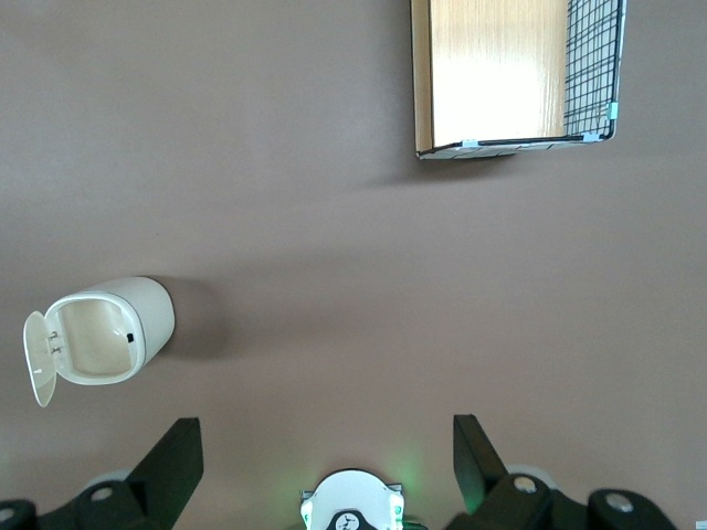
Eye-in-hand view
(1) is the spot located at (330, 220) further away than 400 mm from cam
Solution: Yes.
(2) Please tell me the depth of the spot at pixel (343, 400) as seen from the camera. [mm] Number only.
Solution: 745
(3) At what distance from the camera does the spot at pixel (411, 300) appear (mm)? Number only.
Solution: 708
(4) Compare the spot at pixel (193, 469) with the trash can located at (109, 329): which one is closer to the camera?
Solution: spot at pixel (193, 469)
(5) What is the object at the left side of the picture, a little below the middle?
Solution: It is a small white bin-like container with its lid open.
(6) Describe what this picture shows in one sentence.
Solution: A robot's wrist camera looks over a plain greyish-brown surface with an open white container on the left, a wood-and-black-wire-mesh box at the top right, and black gripper fingers along the bottom edge.
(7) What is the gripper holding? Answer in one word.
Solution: Nothing
